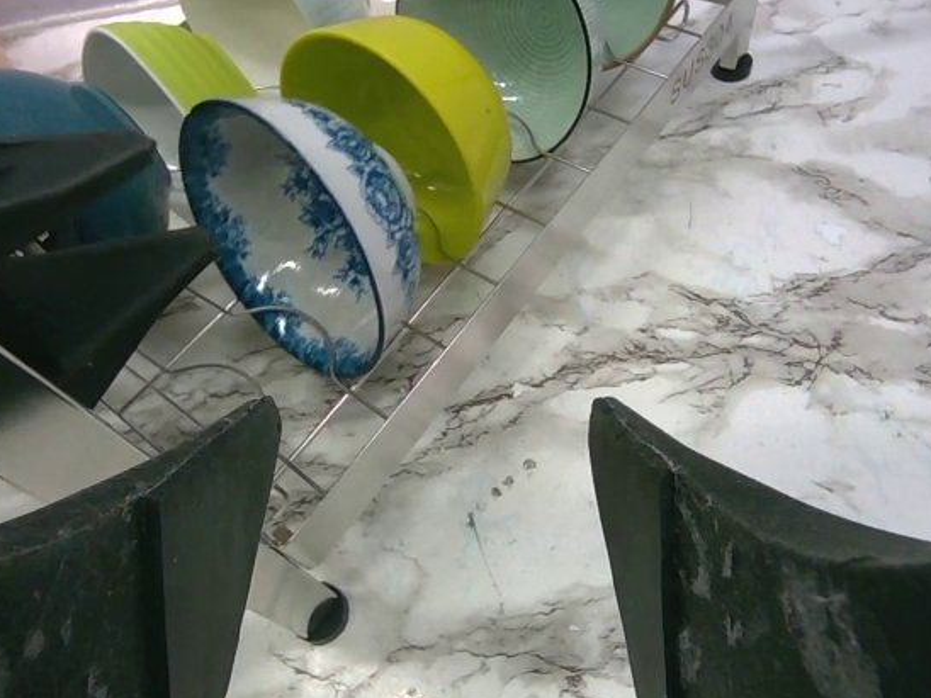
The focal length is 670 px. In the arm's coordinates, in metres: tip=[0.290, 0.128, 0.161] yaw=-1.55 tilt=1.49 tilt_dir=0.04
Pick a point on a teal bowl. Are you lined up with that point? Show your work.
Teal bowl: pixel (9, 112)
Where the gripper would land if lowered straight down: (514, 587)
Gap right in the image ≈ -0.168 m
Gap up in the image ≈ 0.147 m
Image right, in the arm's axes = (cos(yaw), sin(yaw)) = (cos(-1.55), sin(-1.55)) = (0.021, -1.000)
Image up, in the arm's axes = (-sin(yaw), cos(yaw)) = (1.000, 0.021)
Move = gap right × image right + gap up × image up = -0.168 × (0.021, -1.000) + 0.147 × (1.000, 0.021) = (0.143, 0.171) m
New position = tip + move = (0.290, 0.128) + (0.143, 0.171) = (0.433, 0.299) m
Distance to move = √(0.143² + 0.171²) = 0.223 m
Lined up (within 0.02 m)? 0.223 ≥ 0.02, so no
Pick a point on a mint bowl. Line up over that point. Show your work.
Mint bowl: pixel (502, 19)
Where the gripper would land if lowered straight down: (514, 587)
Gap right in the image ≈ 0.021 m
Gap up in the image ≈ 0.229 m
Image right, in the arm's axes = (cos(yaw), sin(yaw)) = (cos(-1.55), sin(-1.55)) = (0.021, -1.000)
Image up, in the arm's axes = (-sin(yaw), cos(yaw)) = (1.000, 0.021)
Move = gap right × image right + gap up × image up = 0.021 × (0.021, -1.000) + 0.229 × (1.000, 0.021) = (0.229, -0.016) m
New position = tip + move = (0.290, 0.128) + (0.229, -0.016) = (0.519, 0.112) m
Distance to move = √(0.229² + (-0.016)²) = 0.230 m
Lined up already (within 0.02 m)? 0.230 ≥ 0.02, so no
